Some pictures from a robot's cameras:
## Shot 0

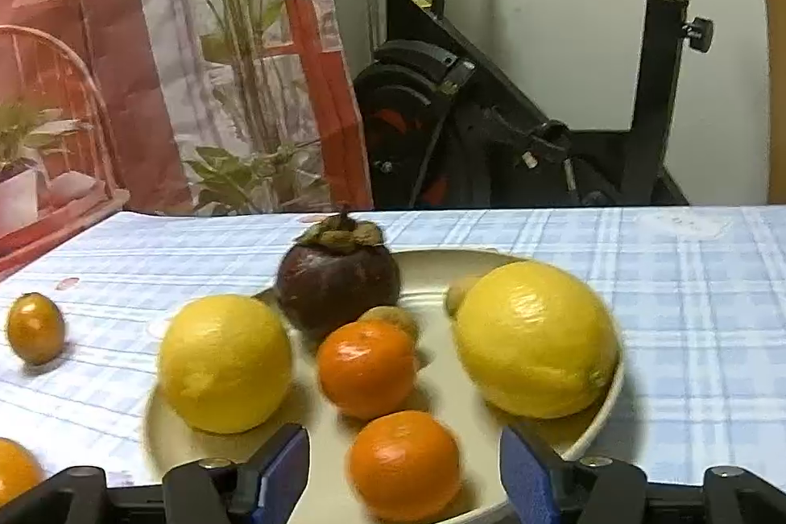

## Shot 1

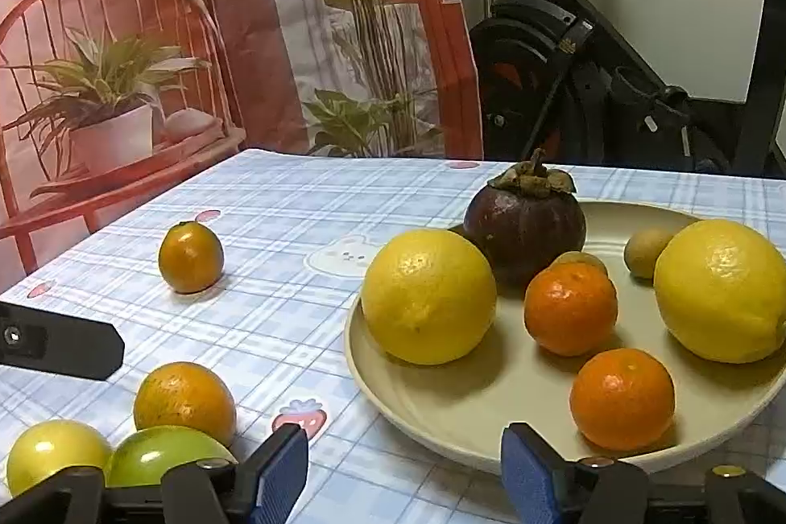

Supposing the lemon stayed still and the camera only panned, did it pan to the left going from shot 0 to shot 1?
yes
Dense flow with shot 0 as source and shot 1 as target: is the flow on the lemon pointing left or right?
right
